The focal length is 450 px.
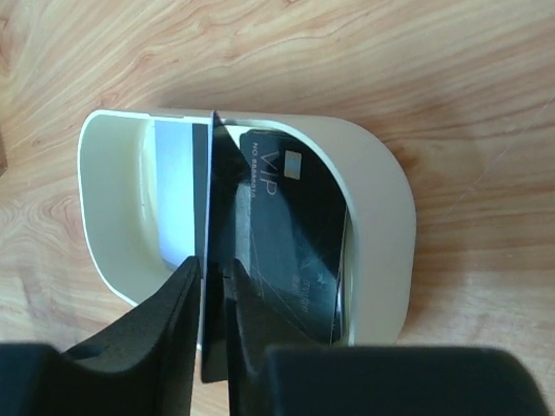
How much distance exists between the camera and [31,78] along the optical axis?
0.394 m

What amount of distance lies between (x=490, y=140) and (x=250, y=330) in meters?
0.101

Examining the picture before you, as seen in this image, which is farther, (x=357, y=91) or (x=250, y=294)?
(x=357, y=91)

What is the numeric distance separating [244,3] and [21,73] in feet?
1.021

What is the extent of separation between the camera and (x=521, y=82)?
5.34 inches

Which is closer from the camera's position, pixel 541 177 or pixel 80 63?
pixel 541 177

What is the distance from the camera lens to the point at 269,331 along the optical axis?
0.278 feet

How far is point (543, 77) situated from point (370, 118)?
0.180 feet

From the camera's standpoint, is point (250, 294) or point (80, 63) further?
point (80, 63)

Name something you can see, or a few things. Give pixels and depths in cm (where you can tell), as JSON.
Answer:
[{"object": "cream oval tray", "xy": [378, 185], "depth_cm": 14.4}, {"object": "black VIP card", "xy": [295, 237], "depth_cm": 19.1}, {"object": "pale card", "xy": [171, 185], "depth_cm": 25.2}, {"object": "black credit card", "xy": [210, 192]}]

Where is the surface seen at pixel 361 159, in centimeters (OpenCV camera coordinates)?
(2.5, -1.5, 14.4)

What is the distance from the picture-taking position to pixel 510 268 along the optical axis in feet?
0.482

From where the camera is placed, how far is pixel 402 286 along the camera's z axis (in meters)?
0.156

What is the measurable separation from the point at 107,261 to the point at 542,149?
0.725 ft

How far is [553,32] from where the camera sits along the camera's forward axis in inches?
5.07

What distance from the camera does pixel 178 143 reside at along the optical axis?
240mm

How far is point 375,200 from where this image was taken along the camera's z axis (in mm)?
139

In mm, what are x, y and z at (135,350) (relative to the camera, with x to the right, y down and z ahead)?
(-23, 23, 71)
